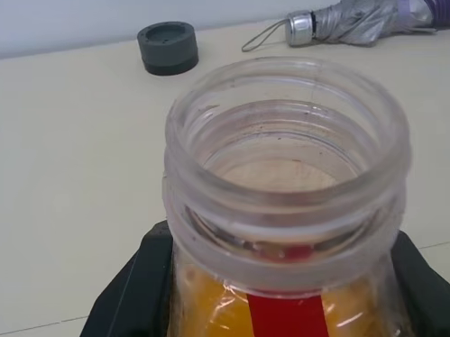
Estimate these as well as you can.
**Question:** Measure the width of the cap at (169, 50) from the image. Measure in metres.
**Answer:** 0.062 m

